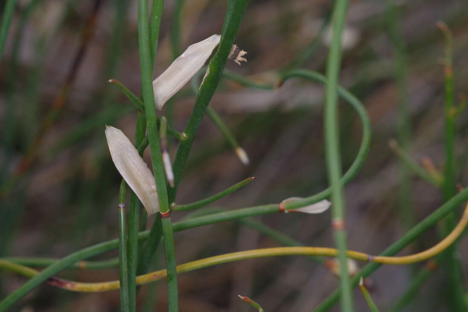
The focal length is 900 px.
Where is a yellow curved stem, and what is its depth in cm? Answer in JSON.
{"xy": [224, 260], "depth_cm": 13.9}
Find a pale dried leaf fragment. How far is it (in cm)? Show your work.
Position in the image: (133, 168)
Endpoints: (108, 126), (156, 211)
Apparent span = √((156 - 108)² + (211 - 126)²) = 98 px
True span ≈ 1.4 cm
Depth = focal length × true span / apparent span = 900 × 1.4 / 98 = 12.9 cm
